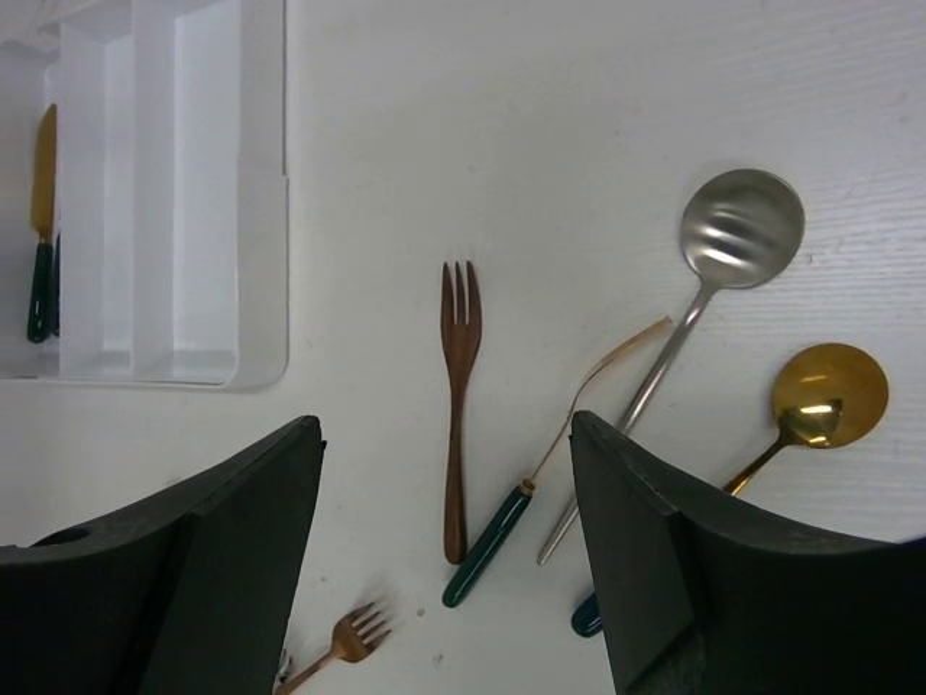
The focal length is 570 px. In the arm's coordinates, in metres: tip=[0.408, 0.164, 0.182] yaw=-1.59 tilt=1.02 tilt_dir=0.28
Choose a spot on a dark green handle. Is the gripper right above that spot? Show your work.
Dark green handle: pixel (515, 503)
Where the gripper would land: (589, 409)
Gap right in the image ≈ -0.038 m
Gap up in the image ≈ -0.048 m
Image right, in the arm's axes = (cos(yaw), sin(yaw)) = (cos(-1.59), sin(-1.59)) = (-0.019, -1.000)
Image up, in the arm's axes = (-sin(yaw), cos(yaw)) = (1.000, -0.019)
Move = gap right × image right + gap up × image up = -0.038 × (-0.019, -1.000) + (-0.048) × (1.000, -0.019) = (-0.047, 0.039) m
Target = tip + move = (0.408, 0.164) + (-0.047, 0.039) = (0.361, 0.203) m
Distance to move = √((-0.047)² + 0.039²) = 0.061 m
Lined up (within 0.02 m)? 0.061 ≥ 0.02, so no
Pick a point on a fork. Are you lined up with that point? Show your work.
Fork: pixel (460, 307)
Where the gripper would land: (589, 409)
Gap right in the image ≈ -0.068 m
Gap up in the image ≈ 0.055 m
Image right, in the arm's axes = (cos(yaw), sin(yaw)) = (cos(-1.59), sin(-1.59)) = (-0.019, -1.000)
Image up, in the arm's axes = (-sin(yaw), cos(yaw)) = (1.000, -0.019)
Move = gap right × image right + gap up × image up = -0.068 × (-0.019, -1.000) + 0.055 × (1.000, -0.019) = (0.056, 0.067) m
Target = tip + move = (0.408, 0.164) + (0.056, 0.067) = (0.464, 0.231) m
Distance to move = √(0.056² + 0.067²) = 0.087 m
Lined up (within 0.02 m)? 0.087 ≥ 0.02, so no
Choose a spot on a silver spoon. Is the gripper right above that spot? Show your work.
Silver spoon: pixel (741, 230)
Where the gripper would land: (589, 409)
Gap right in the image ≈ 0.073 m
Gap up in the image ≈ 0.075 m
Image right, in the arm's axes = (cos(yaw), sin(yaw)) = (cos(-1.59), sin(-1.59)) = (-0.019, -1.000)
Image up, in the arm's axes = (-sin(yaw), cos(yaw)) = (1.000, -0.019)
Move = gap right × image right + gap up × image up = 0.073 × (-0.019, -1.000) + 0.075 × (1.000, -0.019) = (0.074, -0.074) m
Target = tip + move = (0.408, 0.164) + (0.074, -0.074) = (0.482, 0.090) m
Distance to move = √(0.074² + (-0.074)²) = 0.105 m
Lined up (within 0.02 m)? 0.105 ≥ 0.02, so no
